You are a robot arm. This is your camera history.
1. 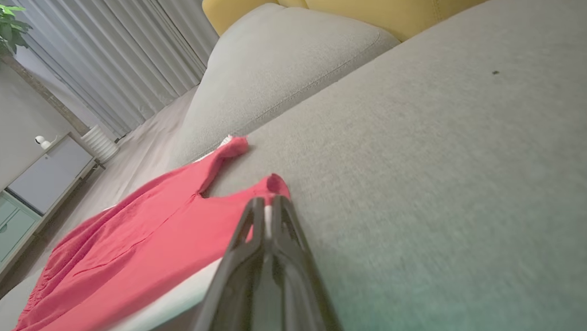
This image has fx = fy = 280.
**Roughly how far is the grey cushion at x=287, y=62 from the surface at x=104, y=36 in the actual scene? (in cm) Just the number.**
359.2

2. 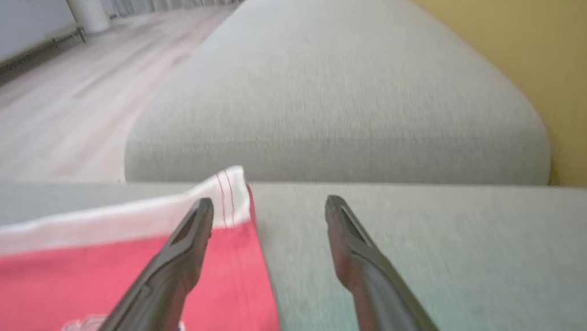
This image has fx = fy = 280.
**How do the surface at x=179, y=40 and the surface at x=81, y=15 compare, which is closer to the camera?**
surface at x=179, y=40

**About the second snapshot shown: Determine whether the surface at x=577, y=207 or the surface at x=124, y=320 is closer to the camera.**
surface at x=124, y=320

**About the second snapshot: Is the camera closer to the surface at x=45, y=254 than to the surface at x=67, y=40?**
yes

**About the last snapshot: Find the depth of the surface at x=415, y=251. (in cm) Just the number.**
16.4

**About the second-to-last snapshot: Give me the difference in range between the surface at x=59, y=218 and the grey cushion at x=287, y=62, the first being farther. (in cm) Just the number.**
165.9

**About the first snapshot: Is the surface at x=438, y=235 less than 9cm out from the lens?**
no

